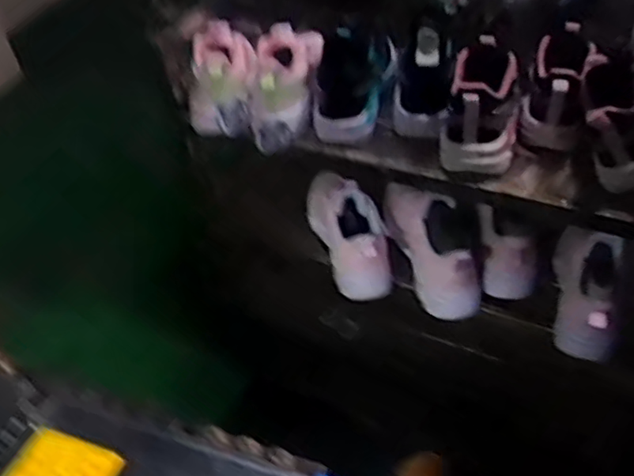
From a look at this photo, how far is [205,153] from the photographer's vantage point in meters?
1.03

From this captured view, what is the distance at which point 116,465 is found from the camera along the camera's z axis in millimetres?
514

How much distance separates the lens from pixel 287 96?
2.614 feet

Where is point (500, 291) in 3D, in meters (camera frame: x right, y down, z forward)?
(0.252, 0.073, 0.865)

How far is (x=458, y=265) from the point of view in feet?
2.60

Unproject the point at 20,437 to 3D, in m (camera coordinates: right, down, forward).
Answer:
(-0.252, 0.170, 0.537)

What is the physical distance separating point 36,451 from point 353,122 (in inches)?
20.02

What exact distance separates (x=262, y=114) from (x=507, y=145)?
31.4 cm

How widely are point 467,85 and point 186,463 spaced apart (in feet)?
1.51

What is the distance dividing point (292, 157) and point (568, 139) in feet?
1.34

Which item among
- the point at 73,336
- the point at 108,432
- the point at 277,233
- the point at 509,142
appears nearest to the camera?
the point at 108,432

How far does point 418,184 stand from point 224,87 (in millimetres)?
274

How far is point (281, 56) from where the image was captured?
81.9 cm

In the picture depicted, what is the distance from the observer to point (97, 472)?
1.672 ft

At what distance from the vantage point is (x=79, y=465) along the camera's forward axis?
1.685 ft

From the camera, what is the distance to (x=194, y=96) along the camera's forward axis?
0.84 m

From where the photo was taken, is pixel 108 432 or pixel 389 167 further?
pixel 389 167

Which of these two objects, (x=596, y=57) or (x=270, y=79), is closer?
(x=596, y=57)

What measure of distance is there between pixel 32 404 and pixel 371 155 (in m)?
0.47

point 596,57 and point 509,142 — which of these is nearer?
point 596,57

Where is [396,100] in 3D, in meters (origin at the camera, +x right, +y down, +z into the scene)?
(0.100, -0.172, 0.791)

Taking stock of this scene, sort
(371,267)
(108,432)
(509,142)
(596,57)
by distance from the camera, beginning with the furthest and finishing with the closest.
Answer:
(371,267) > (509,142) > (596,57) > (108,432)

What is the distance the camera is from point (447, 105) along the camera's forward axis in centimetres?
76.4
